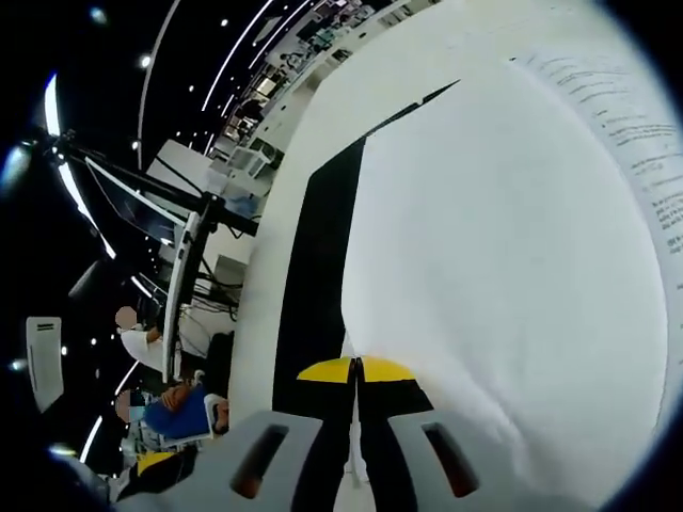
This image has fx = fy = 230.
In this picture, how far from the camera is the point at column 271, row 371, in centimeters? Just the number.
21.1

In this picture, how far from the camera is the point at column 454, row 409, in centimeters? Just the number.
7.8

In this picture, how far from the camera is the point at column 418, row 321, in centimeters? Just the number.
11.2

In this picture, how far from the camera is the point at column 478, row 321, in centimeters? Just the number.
8.7

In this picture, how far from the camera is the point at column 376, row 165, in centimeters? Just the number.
19.3

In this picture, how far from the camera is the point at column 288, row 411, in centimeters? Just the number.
6.1

